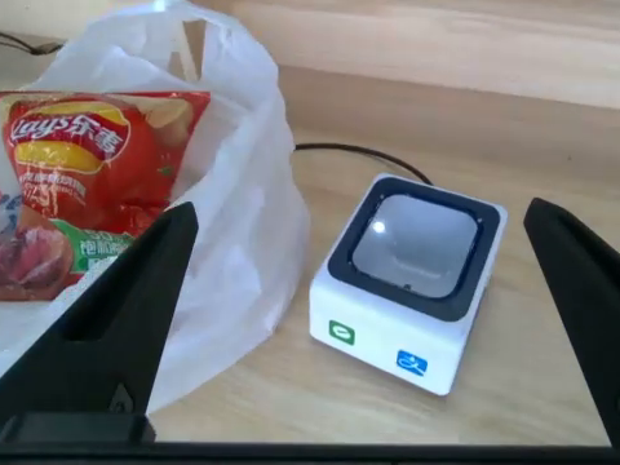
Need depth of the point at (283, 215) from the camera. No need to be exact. Along the camera's viewing axis, the point at (283, 215) is 10 in out.
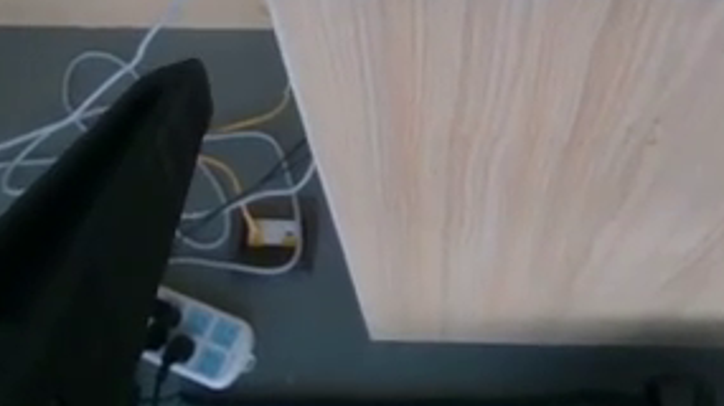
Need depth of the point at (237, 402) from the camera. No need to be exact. Along the camera's viewing axis, the point at (237, 402) is 40 in out.
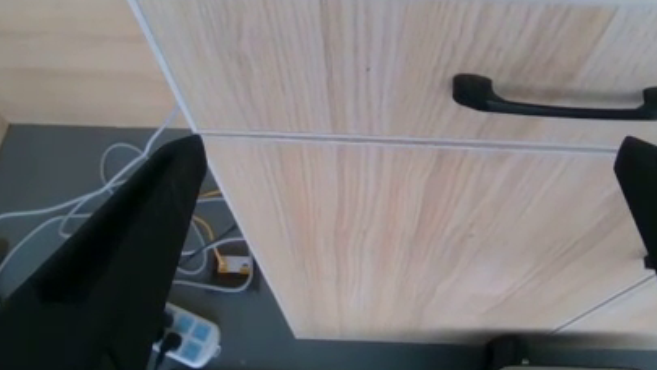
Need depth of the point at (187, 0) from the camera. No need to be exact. Along the camera's viewing axis, the point at (187, 0) is 10 in out.
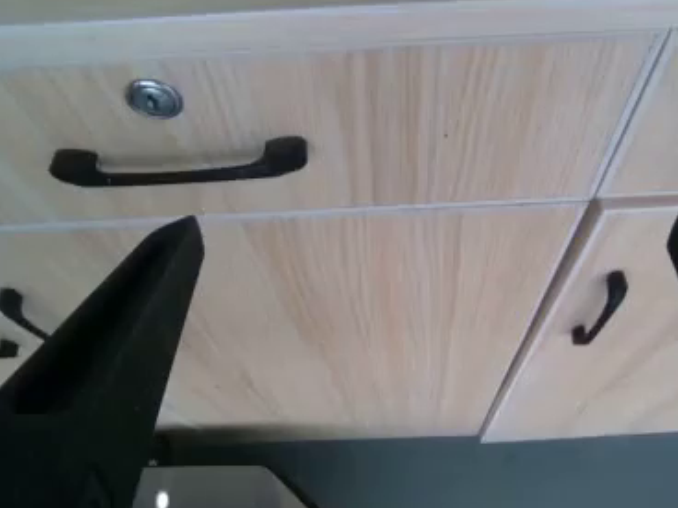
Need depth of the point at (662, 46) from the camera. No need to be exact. Along the camera's viewing axis, the point at (662, 46) is 10 in out.
